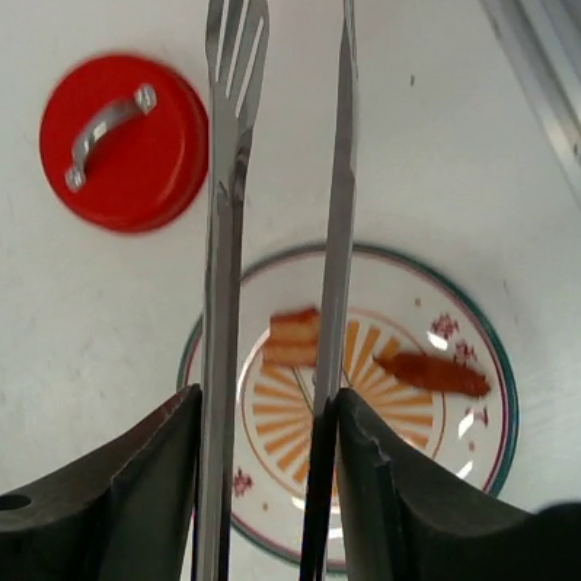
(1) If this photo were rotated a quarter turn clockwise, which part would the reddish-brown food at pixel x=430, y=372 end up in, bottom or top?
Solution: bottom
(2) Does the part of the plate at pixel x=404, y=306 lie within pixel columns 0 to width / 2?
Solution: no
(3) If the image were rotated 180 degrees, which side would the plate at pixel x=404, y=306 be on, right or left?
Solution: left
